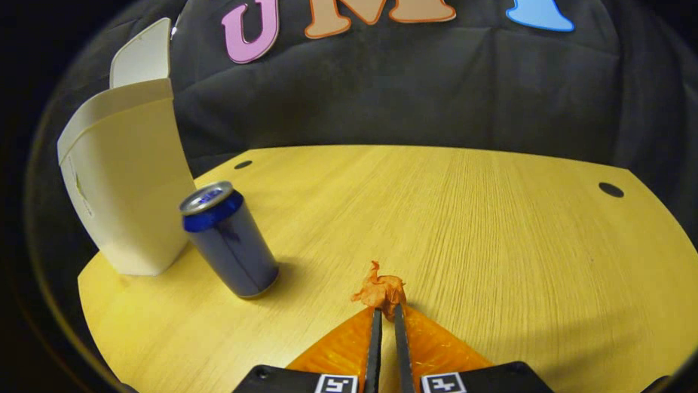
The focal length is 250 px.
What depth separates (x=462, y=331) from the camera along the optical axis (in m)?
0.14

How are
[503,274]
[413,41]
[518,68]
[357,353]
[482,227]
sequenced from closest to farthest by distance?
[357,353]
[503,274]
[482,227]
[518,68]
[413,41]

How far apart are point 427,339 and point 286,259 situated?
193 mm

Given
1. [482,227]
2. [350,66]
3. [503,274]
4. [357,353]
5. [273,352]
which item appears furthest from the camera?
[350,66]

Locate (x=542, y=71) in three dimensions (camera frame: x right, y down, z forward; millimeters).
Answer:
(392, -335, 349)

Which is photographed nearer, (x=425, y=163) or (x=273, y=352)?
(x=273, y=352)

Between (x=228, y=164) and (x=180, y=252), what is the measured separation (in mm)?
459

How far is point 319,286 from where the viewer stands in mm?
214

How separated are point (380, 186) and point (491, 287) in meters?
0.24

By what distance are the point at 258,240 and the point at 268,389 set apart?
0.516ft

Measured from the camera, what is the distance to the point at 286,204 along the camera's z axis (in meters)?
0.38

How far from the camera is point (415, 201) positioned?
327 mm

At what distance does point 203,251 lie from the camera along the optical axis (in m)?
0.17

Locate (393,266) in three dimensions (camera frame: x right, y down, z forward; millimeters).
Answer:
(41, 75, 223)

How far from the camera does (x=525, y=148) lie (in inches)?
18.25

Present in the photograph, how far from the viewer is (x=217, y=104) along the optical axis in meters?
0.68

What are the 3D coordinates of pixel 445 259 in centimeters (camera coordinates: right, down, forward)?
(9.2, 6.8, 21.8)

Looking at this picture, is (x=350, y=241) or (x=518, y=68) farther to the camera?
(x=518, y=68)

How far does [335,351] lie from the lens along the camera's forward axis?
0.297 ft

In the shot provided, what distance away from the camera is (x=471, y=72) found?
1.417 feet

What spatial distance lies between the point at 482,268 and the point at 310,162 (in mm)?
438

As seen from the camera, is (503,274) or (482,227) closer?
(503,274)

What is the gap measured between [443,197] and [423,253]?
0.418ft
